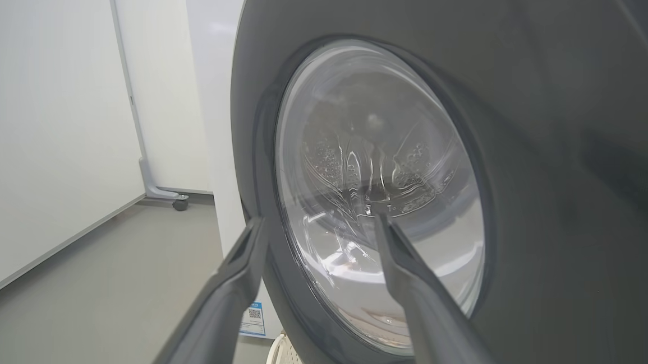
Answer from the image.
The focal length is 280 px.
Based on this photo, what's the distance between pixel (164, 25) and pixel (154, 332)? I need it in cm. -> 93.8 cm
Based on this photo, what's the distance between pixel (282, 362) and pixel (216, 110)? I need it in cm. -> 43.1 cm
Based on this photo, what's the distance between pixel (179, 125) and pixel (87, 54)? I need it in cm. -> 34.4 cm
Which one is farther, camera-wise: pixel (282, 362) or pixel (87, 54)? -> pixel (87, 54)
